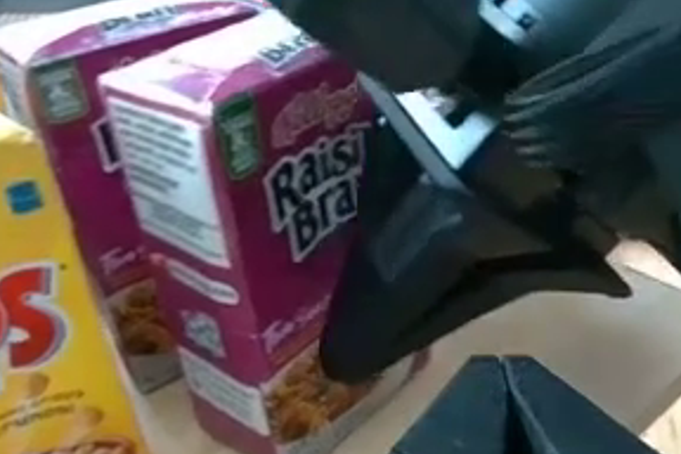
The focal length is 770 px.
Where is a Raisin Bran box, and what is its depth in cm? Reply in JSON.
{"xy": [240, 112], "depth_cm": 18.3}
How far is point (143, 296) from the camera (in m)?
0.251
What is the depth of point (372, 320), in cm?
19.3
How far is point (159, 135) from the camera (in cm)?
18.7
